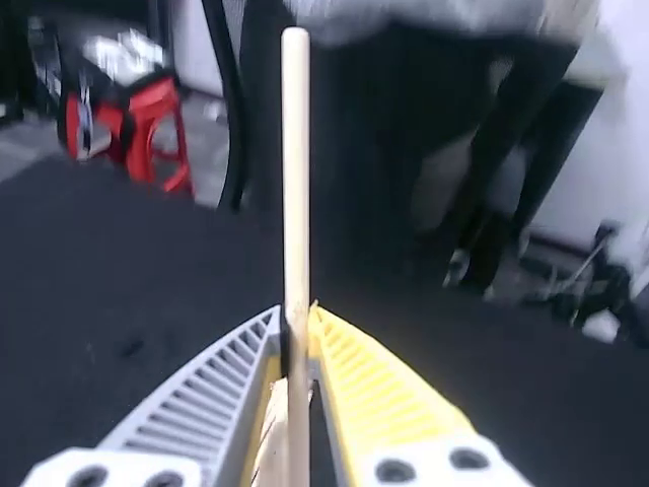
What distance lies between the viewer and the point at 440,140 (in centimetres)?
61.4

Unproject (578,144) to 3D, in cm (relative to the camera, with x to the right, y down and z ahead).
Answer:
(88.7, -31.2, 155.2)

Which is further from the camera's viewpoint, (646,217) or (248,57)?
(646,217)

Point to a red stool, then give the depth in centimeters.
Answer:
(127, 113), 147.3 centimeters

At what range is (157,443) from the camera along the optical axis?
80 mm

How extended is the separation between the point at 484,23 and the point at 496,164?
24.9 centimetres

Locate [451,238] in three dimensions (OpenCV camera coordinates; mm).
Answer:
(234, 2, 782)

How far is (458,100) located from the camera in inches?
22.10

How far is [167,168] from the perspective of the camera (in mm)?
1775

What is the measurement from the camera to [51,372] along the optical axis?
0.349 meters

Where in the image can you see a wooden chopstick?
(295, 172)

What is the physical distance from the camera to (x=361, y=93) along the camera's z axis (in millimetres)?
543

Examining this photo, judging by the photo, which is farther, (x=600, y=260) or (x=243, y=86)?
(x=600, y=260)

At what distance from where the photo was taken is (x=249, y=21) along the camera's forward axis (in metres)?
0.576

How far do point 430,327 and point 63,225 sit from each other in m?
0.379

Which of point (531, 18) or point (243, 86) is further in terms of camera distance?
point (243, 86)

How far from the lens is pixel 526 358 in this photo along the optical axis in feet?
1.413

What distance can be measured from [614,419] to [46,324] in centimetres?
48.4

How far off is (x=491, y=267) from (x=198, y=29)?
1.639m
